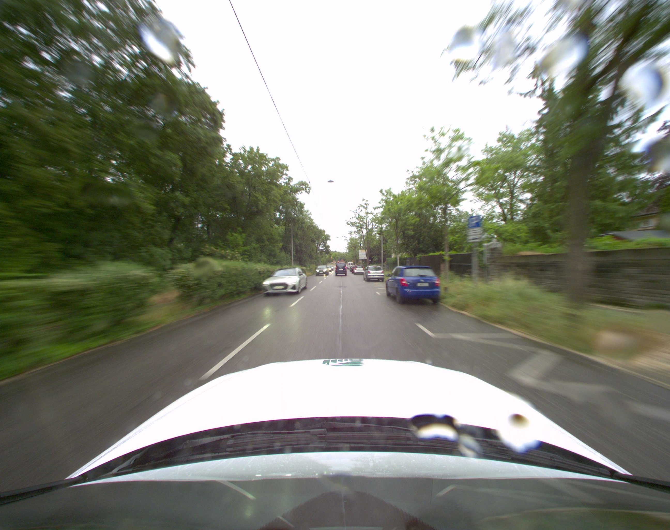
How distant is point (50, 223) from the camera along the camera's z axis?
36.1 feet

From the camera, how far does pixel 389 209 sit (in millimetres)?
19840

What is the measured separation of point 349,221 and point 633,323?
1806 inches

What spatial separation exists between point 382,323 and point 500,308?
10.5 feet

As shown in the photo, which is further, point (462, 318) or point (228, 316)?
point (228, 316)

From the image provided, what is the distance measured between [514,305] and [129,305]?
9654 millimetres

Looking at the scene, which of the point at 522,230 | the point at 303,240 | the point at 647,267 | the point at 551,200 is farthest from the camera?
the point at 303,240

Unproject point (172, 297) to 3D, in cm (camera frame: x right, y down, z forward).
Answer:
(-578, 116, 864)

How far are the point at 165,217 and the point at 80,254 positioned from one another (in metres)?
6.86

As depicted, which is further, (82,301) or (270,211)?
(270,211)

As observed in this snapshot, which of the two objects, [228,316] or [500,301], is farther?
[228,316]

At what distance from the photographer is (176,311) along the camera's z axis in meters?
8.19

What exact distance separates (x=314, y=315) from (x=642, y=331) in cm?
681

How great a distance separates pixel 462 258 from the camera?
17.9 metres

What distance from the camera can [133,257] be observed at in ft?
57.1

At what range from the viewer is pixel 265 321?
6818mm

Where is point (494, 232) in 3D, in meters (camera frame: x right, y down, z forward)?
(11.33, -2.24, 18.30)

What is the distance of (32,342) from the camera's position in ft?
14.0

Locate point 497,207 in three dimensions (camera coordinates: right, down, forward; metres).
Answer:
(18.06, -6.36, 28.77)

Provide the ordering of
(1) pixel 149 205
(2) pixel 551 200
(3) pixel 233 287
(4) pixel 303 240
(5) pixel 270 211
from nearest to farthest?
(3) pixel 233 287 → (1) pixel 149 205 → (2) pixel 551 200 → (5) pixel 270 211 → (4) pixel 303 240

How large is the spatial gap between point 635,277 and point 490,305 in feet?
13.1

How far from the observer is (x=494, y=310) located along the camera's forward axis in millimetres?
6634

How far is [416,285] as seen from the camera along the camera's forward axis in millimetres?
9482
